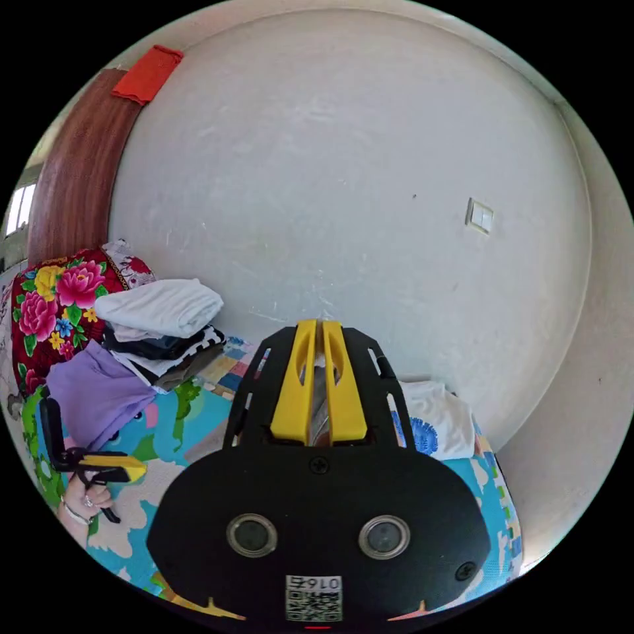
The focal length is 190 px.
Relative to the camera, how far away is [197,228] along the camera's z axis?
63.4 centimetres

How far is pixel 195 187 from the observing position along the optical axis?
0.57 meters

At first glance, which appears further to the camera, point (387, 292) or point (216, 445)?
point (387, 292)

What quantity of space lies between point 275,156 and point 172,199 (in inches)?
21.50

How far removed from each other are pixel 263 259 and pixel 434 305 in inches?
25.39

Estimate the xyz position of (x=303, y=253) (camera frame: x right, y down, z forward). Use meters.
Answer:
(-0.057, -0.236, 0.618)

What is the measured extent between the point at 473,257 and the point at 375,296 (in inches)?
15.78

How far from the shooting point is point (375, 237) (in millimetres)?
559

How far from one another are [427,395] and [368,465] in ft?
2.36

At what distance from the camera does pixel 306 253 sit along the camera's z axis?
24.33 inches

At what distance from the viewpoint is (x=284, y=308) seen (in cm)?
70.2

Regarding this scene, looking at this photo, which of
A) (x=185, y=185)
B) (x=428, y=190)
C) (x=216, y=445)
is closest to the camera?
(x=216, y=445)

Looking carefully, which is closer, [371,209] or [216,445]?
[216,445]

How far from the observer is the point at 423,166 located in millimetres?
434

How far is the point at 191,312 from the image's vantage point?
0.44 metres

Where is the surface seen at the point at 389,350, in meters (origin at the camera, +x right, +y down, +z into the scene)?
(0.267, 0.109, 0.686)

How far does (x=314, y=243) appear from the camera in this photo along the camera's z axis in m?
0.60

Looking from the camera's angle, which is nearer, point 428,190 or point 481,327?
point 428,190

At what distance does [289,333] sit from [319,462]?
6.8 cm

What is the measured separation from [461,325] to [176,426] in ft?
3.22

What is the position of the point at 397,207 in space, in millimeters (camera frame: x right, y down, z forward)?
(252, -370, 508)

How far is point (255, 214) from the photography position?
1.938ft

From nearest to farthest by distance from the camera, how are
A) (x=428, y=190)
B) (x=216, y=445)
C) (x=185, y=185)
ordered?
(x=216, y=445) < (x=428, y=190) < (x=185, y=185)
